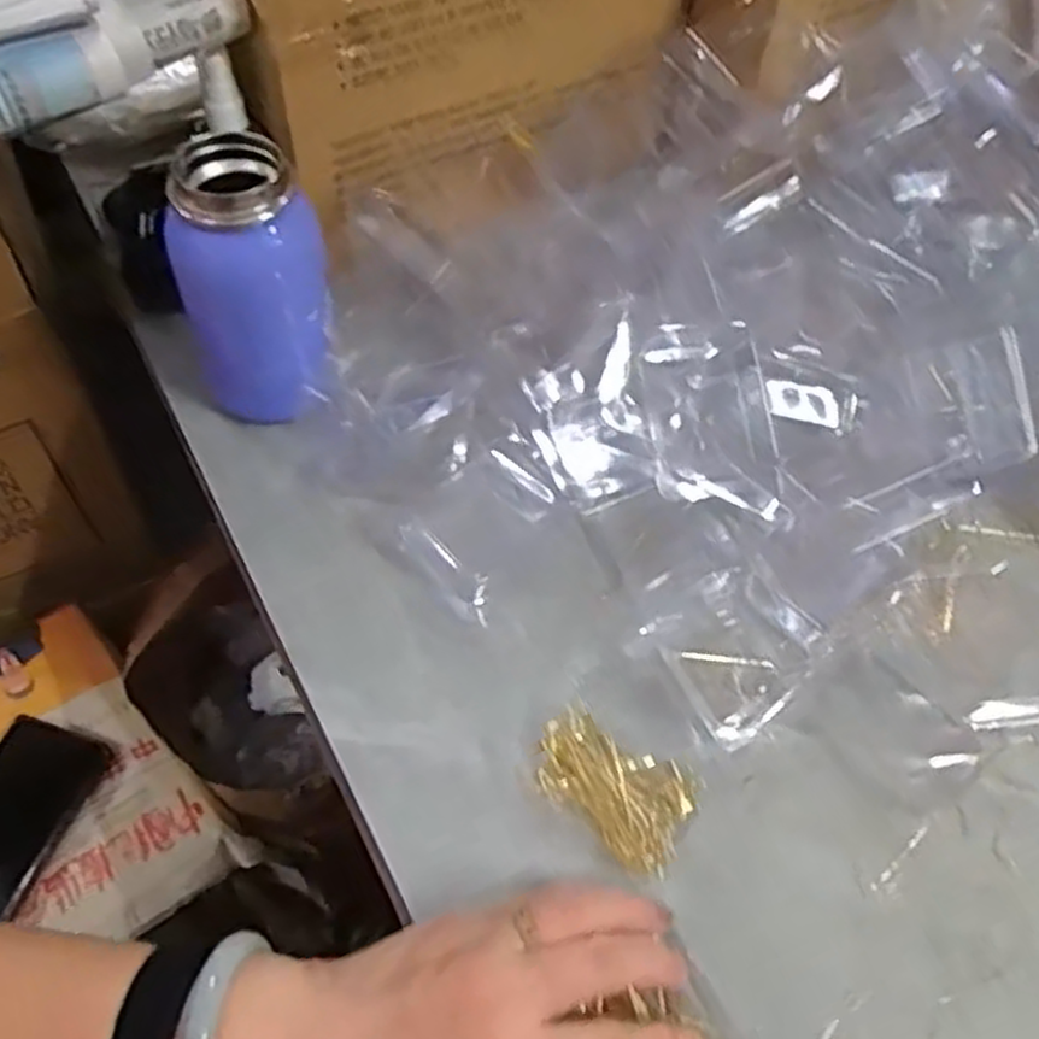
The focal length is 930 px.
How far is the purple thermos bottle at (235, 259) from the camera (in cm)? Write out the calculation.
Endpoints: (204, 132), (292, 419)
Actual size ≈ 15.5 cm
Size in pixels = √((292 − 204)² + (419 − 132)²) = 300 px
Distance from the camera = focal length × actual size / size in pixels = 930 × 15.5 / 300 = 48.0 cm
